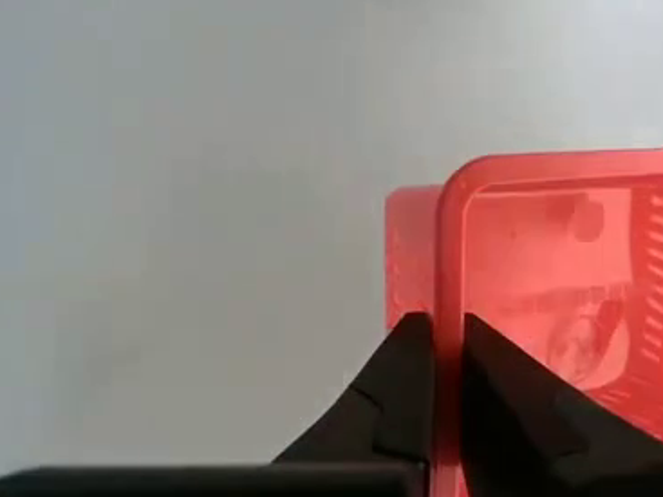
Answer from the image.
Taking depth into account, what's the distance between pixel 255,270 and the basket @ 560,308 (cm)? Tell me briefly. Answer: Roughly 14.3 centimeters.
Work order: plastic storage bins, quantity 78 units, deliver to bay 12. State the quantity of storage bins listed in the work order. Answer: 78 units
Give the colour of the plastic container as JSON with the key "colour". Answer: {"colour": "red"}
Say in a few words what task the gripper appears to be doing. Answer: gripping a basket by its rim
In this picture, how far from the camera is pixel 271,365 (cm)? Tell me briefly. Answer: Roughly 27.7 centimeters.
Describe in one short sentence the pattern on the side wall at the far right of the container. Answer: It has a row of short, slanted slots running down it.
